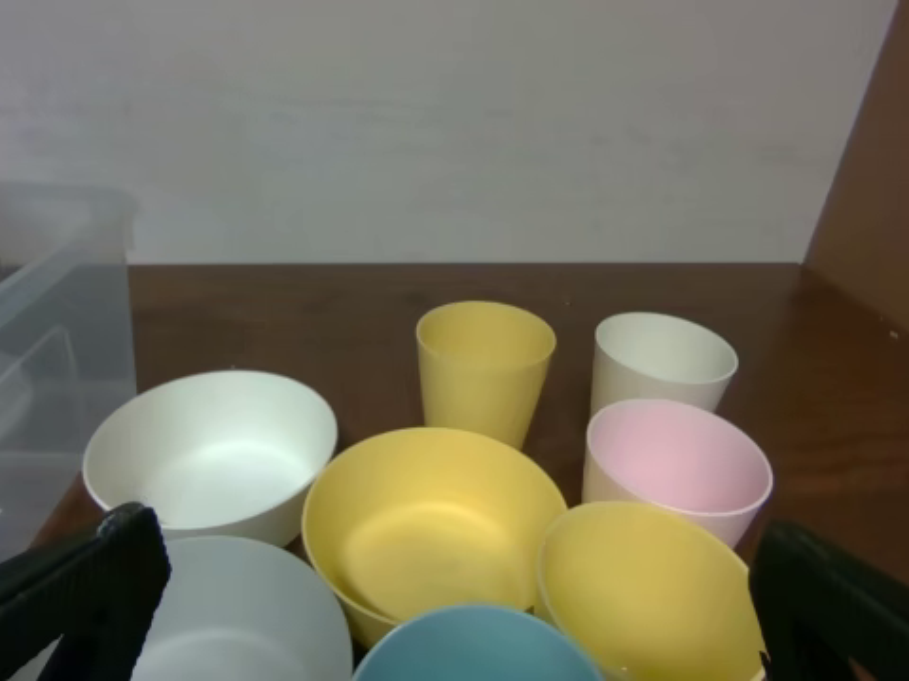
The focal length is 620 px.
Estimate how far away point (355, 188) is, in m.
0.587
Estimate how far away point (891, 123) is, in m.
0.595
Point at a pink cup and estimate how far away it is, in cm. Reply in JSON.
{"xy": [675, 460], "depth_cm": 30.6}
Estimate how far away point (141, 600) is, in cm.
9.3
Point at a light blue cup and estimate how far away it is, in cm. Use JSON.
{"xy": [468, 642], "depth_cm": 19.4}
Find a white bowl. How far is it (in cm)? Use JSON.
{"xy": [213, 451], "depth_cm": 35.6}
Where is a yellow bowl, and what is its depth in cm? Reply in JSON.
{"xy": [430, 509], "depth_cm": 33.3}
